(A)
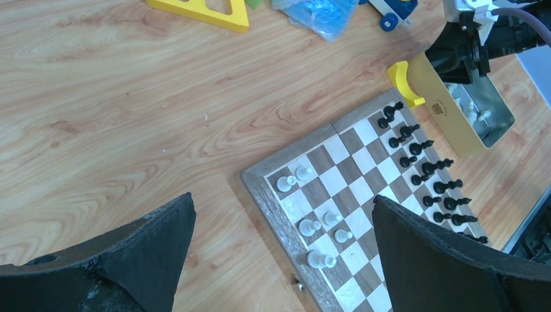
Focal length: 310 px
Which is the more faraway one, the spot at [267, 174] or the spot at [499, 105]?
The spot at [499, 105] is deeper.

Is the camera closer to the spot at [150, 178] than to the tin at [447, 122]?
Yes.

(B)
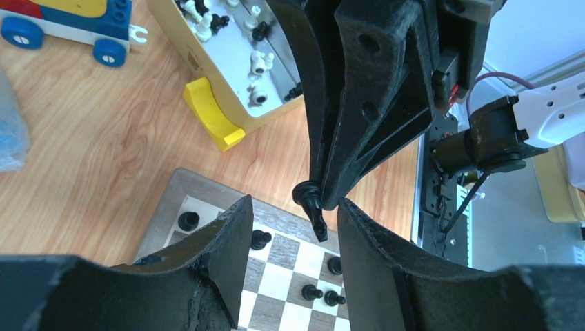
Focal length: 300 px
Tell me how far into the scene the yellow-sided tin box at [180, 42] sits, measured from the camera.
I'd say 318 millimetres.

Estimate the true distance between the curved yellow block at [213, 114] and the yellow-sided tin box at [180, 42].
Close to 84 millimetres.

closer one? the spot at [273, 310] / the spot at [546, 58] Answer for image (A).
The spot at [273, 310] sits closer.

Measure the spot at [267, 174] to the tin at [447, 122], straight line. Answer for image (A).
Somewhere around 332 millimetres.

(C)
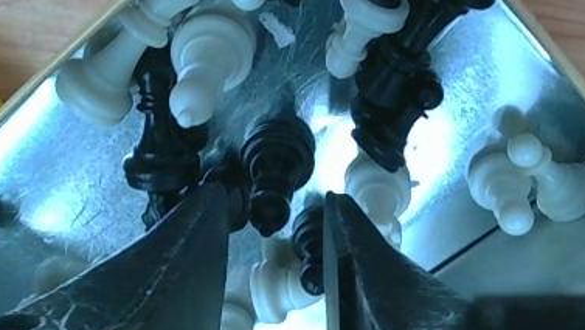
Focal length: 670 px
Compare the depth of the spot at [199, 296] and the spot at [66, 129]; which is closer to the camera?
The closer one is the spot at [199, 296].

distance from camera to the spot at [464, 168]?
177 millimetres.

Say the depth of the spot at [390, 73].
152 millimetres from the camera.

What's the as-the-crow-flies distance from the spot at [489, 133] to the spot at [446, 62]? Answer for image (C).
Somewhere around 24 millimetres.

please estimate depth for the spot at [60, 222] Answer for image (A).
It's roughly 302 millimetres from the lens.

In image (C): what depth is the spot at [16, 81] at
About 174 millimetres from the camera.

